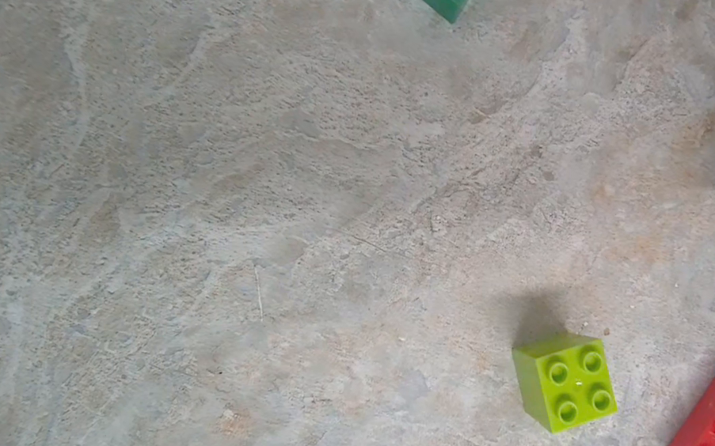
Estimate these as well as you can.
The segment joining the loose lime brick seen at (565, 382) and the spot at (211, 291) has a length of one hundred fifty-seven millimetres.
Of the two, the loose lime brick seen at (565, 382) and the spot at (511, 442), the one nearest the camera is the loose lime brick seen at (565, 382).
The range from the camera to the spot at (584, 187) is two hundred fifty-one millimetres.
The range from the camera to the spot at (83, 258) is two hundred fifty-three millimetres.
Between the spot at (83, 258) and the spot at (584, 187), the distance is two hundred twenty-four millimetres.
